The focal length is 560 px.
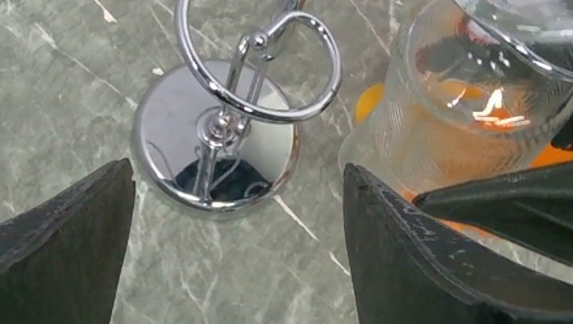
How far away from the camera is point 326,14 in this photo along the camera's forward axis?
0.578 metres

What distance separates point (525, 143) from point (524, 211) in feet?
0.121

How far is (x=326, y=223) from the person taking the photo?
19.84 inches

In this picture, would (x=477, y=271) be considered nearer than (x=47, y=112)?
Yes

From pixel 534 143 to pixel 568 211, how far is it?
0.038 meters

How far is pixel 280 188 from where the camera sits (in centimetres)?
49.1

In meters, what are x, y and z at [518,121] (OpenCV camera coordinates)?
(0.079, -0.014, 0.194)

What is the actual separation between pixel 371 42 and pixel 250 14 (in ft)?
0.425

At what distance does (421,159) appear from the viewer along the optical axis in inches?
8.90

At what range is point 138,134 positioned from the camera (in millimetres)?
473

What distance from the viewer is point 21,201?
0.441 meters

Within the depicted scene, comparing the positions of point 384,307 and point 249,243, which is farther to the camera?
point 249,243

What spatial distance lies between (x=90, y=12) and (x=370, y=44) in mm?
281

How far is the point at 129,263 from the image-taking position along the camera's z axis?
449mm

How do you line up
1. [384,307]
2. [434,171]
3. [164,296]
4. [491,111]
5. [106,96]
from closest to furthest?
[384,307] < [491,111] < [434,171] < [164,296] < [106,96]

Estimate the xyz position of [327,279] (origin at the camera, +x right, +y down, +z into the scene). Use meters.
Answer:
(0.034, 0.098, 0.488)

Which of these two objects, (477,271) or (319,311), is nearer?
(477,271)

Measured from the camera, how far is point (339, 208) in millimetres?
511

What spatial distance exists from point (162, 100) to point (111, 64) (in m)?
0.063

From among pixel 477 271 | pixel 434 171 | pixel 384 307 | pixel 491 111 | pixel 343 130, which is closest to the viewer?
pixel 477 271

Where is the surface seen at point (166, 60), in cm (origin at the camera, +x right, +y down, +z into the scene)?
(-11.3, -9.5, 51.5)

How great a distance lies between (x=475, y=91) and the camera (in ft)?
0.630

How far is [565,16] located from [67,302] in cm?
14.8
